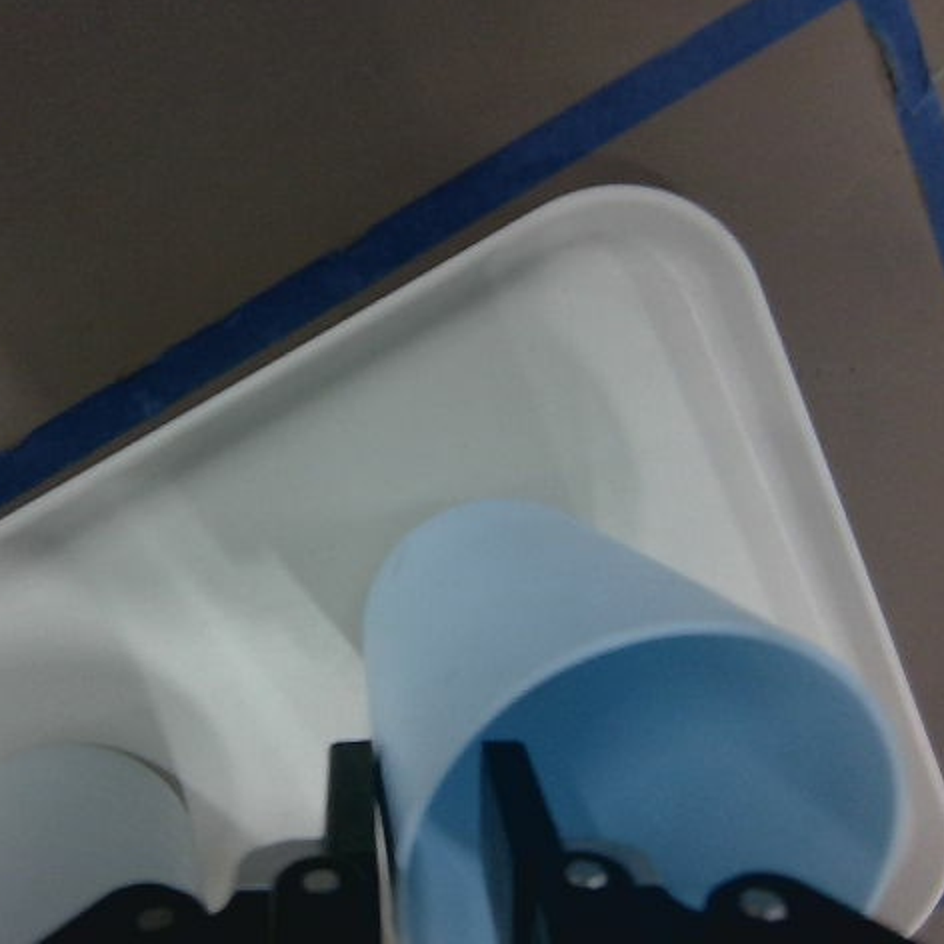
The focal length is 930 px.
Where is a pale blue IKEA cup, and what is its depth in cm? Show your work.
Pixel: (697, 739)
Endpoints: (374, 731), (864, 689)
Span in pixels = √((864 − 374)² + (731 − 689)²) = 492 px
Actual span ≈ 8.4 cm
Depth = focal length × actual span ÷ span in pixels = 930 × 8.4 ÷ 492 = 15.9 cm
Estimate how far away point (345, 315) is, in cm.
18.9
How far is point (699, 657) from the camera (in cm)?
17.3
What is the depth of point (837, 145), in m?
0.195
